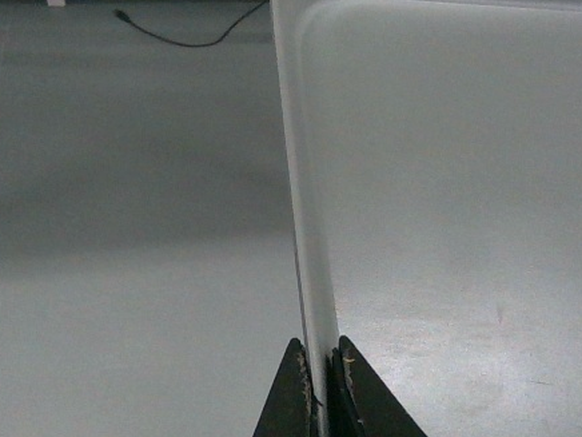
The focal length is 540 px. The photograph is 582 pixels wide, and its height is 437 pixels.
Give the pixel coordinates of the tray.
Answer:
[485, 173]

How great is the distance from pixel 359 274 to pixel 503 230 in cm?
4.2

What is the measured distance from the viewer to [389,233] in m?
0.117

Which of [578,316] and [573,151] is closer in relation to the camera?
[578,316]

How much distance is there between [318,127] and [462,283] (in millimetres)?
49

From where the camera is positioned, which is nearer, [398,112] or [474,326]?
[474,326]

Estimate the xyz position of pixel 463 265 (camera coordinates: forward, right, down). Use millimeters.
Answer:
(121, 38, 10)

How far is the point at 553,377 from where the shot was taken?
11.1 centimetres

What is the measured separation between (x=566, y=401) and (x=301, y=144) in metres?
0.078

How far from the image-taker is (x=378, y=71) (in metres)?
0.143

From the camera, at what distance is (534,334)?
116 mm

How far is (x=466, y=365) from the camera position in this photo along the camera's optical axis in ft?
0.359

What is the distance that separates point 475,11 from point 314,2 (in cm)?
4.7

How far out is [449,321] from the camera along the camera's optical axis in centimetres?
11.3

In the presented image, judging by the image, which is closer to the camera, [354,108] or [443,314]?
[443,314]

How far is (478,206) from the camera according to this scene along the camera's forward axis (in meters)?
0.130

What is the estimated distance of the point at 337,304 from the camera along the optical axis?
0.104 metres

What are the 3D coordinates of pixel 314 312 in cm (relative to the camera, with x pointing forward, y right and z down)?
(9.9, 0.4, 1.7)
